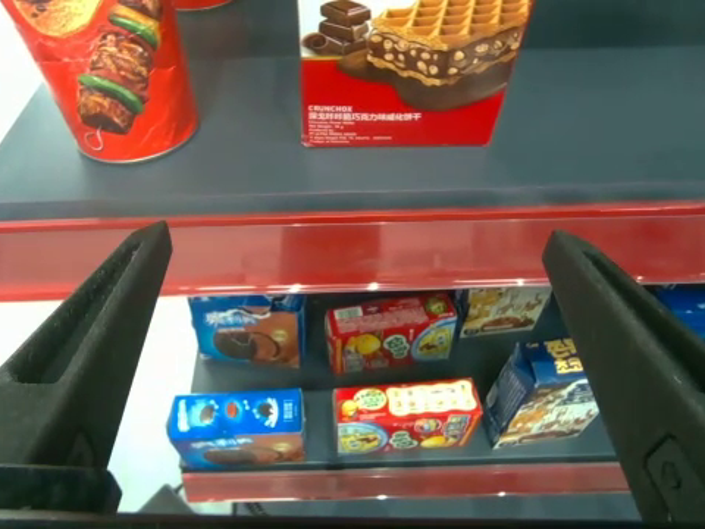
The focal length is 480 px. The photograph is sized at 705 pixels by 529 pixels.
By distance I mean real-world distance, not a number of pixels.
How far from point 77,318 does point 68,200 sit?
153 millimetres

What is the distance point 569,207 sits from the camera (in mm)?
234

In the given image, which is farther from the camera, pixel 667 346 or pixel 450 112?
pixel 450 112

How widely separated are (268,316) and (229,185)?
31.2 cm

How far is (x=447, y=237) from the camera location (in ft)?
0.755

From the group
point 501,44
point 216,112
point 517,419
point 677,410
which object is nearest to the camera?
point 677,410

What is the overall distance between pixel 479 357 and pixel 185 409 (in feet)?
1.126

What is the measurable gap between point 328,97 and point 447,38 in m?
0.057

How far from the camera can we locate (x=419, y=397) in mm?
472

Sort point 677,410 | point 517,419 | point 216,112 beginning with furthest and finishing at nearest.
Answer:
1. point 517,419
2. point 216,112
3. point 677,410

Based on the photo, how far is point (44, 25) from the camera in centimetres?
18.6

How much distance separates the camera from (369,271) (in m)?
0.234

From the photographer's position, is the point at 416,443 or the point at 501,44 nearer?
the point at 501,44

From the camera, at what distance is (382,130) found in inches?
9.52

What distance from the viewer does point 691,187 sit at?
0.799ft

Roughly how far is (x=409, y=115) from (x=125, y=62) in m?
0.131

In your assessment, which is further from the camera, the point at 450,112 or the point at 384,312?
the point at 384,312

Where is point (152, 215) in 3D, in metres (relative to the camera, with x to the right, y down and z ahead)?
(-0.094, -0.023, 0.220)

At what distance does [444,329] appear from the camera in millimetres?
541

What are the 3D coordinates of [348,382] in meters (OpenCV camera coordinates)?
(-0.005, 0.139, 0.565)

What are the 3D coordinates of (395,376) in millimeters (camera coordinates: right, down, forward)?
(50, 132, 569)

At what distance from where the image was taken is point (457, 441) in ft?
1.658

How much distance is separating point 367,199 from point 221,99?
0.115 meters
